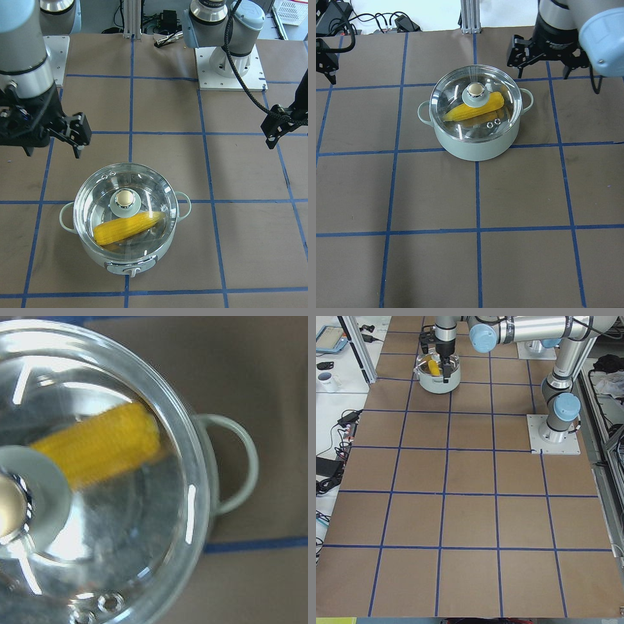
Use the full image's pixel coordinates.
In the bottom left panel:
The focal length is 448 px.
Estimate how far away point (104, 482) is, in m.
0.394
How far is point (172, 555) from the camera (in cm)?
31.4
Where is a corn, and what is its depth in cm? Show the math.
Position in the image: (102, 444)
Opposite edges: (87, 419), (111, 477)
Span in the image = sqrt((111 - 87)^2 + (477 - 419)^2) = 63 px
Physical span ≈ 4.9 cm
Distance from the camera = focal length * physical span / span in the image = 448 * 4.9 / 63 = 34.8 cm
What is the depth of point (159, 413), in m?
0.308
